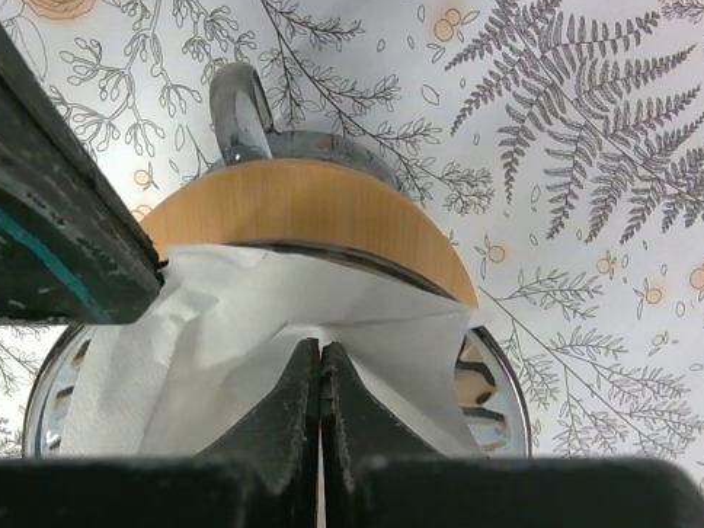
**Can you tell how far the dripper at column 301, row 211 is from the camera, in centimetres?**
16.0 cm.

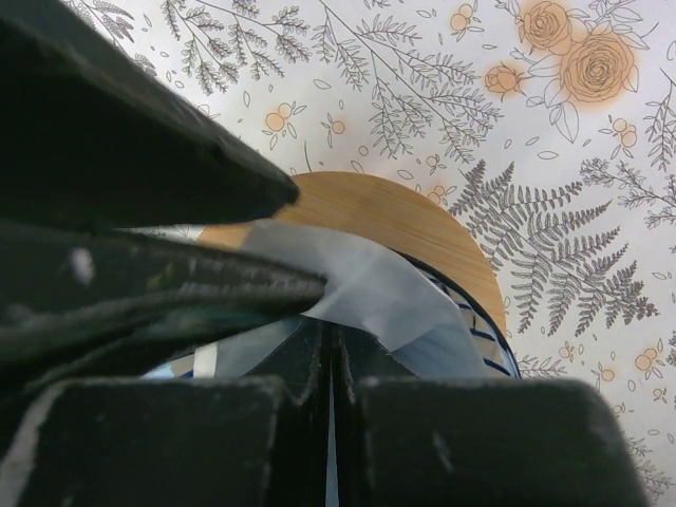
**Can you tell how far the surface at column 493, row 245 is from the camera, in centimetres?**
27.6 cm.

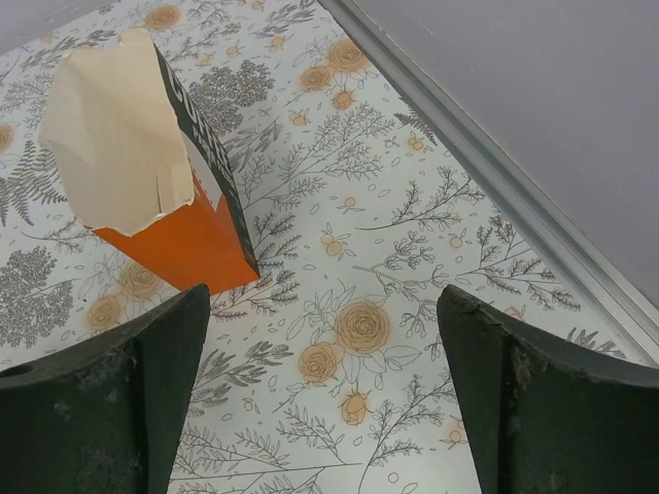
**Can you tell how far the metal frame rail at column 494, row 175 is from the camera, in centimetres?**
33.1 cm.

